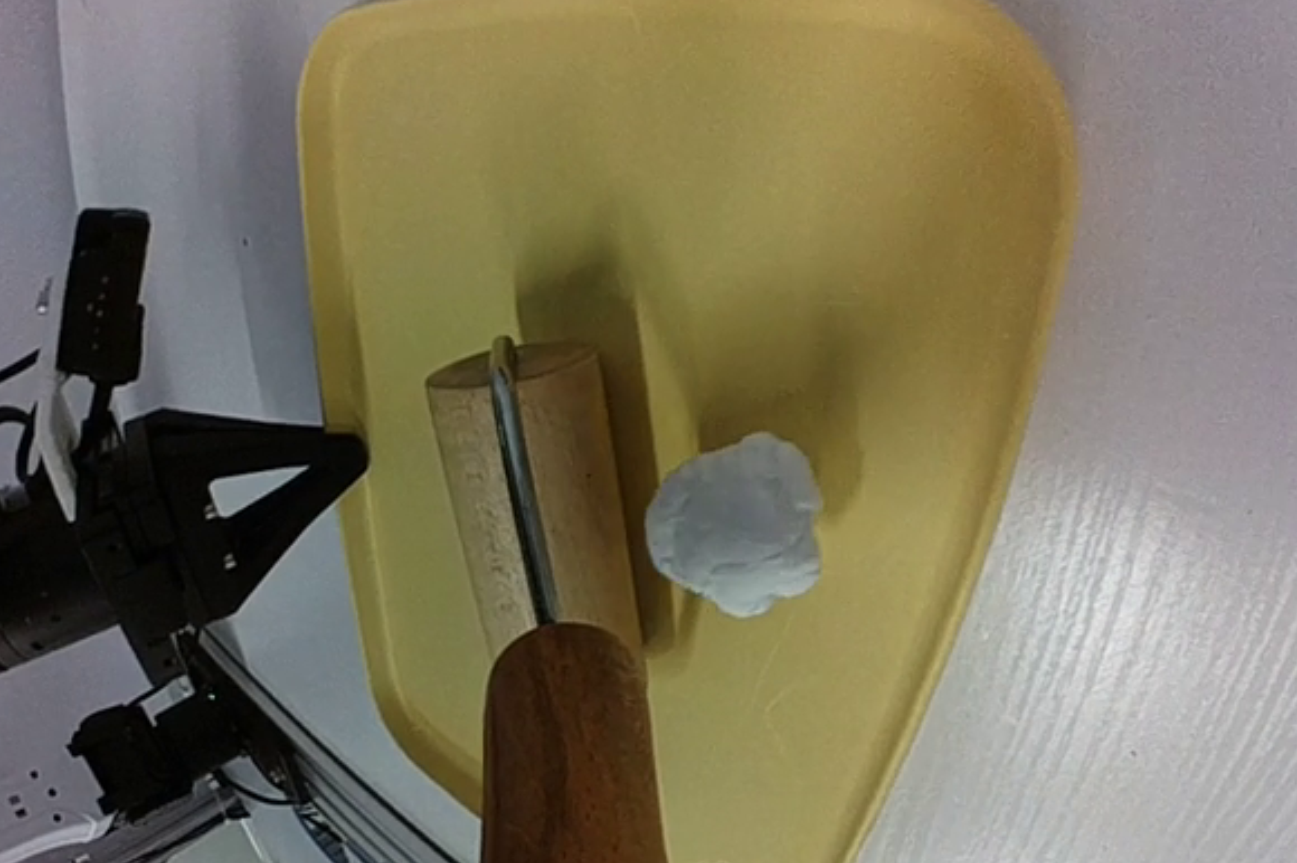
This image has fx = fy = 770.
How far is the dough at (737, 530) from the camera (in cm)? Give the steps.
Actual size ~ 3.5 cm
Opposite edges: (706, 452), (768, 607)
Size in pixels = sqrt((768 - 706)**2 + (607 - 452)**2) = 167 px
Distance from the camera = focal length * actual size / size in pixels = 770 * 3.5 / 167 = 16.1 cm
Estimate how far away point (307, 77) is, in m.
0.22
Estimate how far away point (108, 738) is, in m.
0.47
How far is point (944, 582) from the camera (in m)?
0.15
